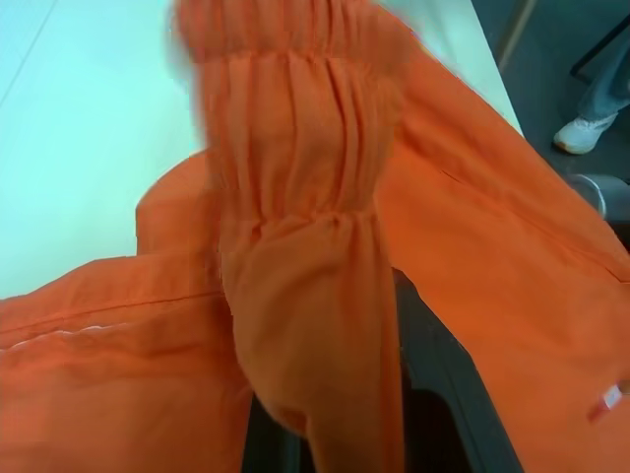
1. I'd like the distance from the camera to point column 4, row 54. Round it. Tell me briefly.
0.33 meters.
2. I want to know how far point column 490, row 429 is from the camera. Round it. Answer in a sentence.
I'd say 0.06 meters.
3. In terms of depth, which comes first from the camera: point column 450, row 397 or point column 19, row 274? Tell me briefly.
Should be point column 450, row 397.
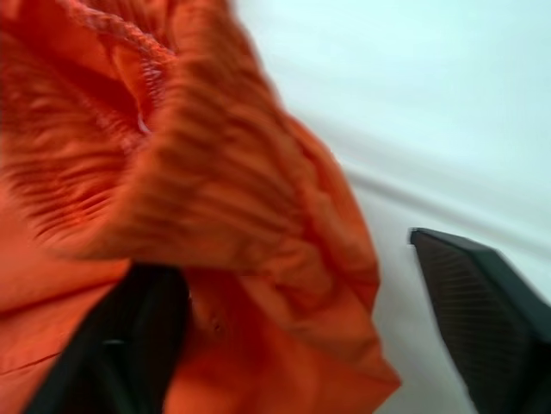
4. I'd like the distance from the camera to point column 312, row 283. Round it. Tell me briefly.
0.07 meters.
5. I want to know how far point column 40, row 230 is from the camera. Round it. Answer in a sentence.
I'd say 0.07 meters.
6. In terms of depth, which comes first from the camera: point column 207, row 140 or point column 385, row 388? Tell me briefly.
Should be point column 207, row 140.
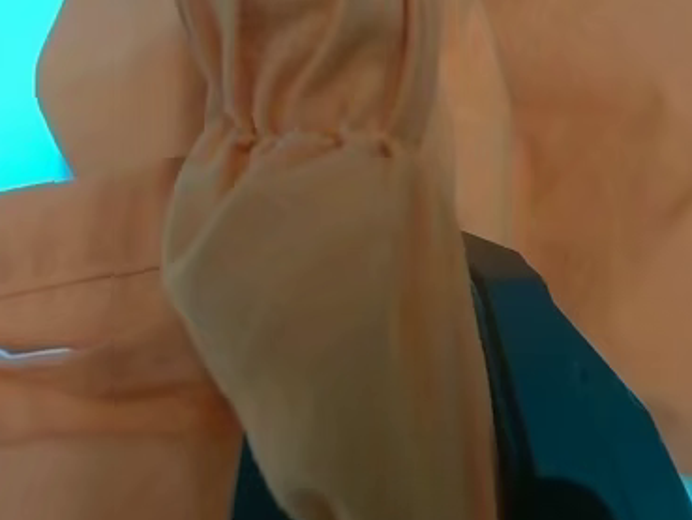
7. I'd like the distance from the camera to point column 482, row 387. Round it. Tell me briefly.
0.07 meters.
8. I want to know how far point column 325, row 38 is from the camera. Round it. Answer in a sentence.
I'd say 0.06 meters.
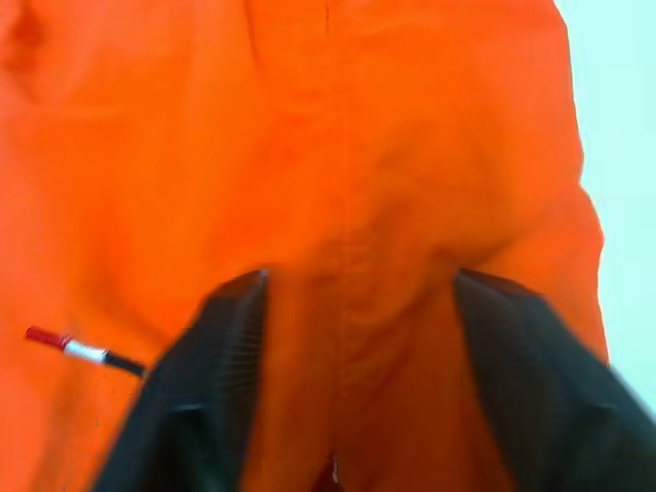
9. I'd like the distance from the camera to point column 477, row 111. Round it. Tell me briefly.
0.11 meters.
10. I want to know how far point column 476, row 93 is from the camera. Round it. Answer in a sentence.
I'd say 0.11 meters.
